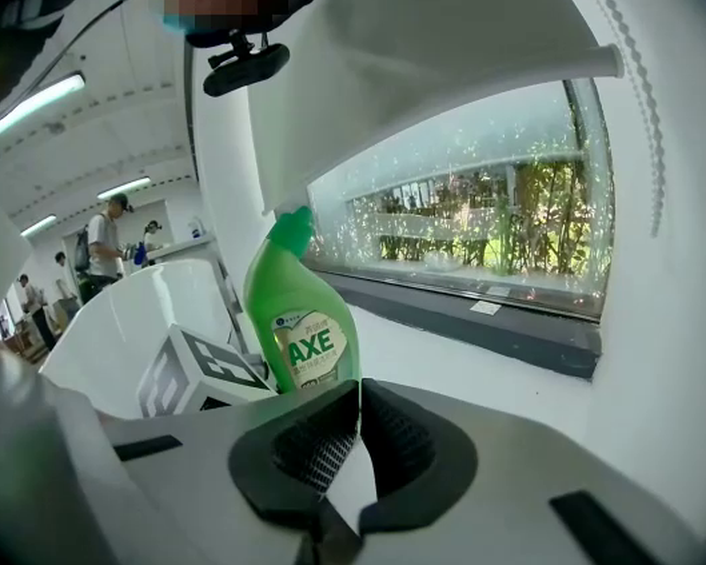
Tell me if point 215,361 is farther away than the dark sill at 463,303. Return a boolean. False
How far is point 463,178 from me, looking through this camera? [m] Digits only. 0.452
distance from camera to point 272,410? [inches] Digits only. 2.8
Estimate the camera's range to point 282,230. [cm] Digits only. 14.6
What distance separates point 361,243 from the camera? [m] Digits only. 0.844
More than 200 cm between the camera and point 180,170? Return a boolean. True
